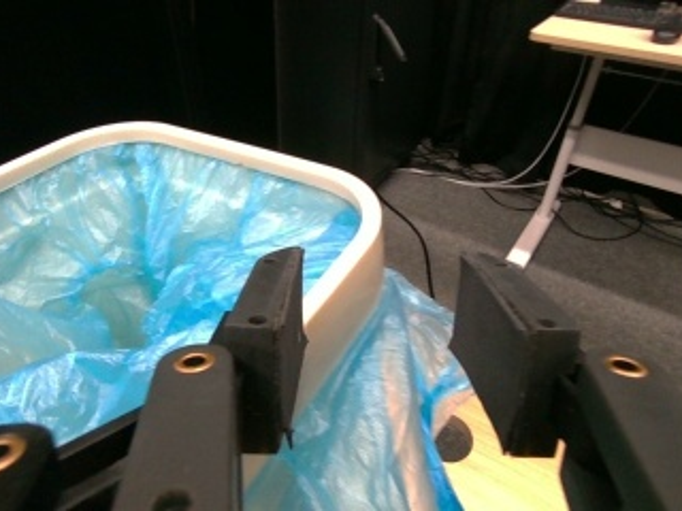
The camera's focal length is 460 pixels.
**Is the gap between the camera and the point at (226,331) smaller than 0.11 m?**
yes

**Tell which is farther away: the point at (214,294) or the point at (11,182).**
the point at (11,182)

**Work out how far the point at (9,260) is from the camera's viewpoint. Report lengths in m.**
~0.212 m

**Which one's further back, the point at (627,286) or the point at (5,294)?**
the point at (627,286)

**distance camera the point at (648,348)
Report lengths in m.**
~1.306 m

